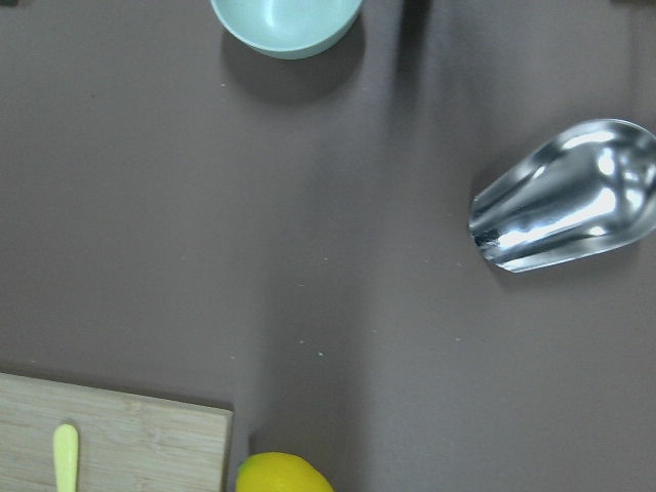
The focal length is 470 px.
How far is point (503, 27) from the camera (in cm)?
42.0
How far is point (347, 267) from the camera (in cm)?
42.2
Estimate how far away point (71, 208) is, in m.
0.46
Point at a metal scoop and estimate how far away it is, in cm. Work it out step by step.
Position in the image: (579, 199)
Opposite edges: (551, 140), (581, 256)
Size in the image = √((581 − 551)² + (256 − 140)²) = 120 px
Actual size ≈ 9.5 cm
Depth = focal length × actual size / size in the image = 470 × 9.5 / 120 = 37.2 cm
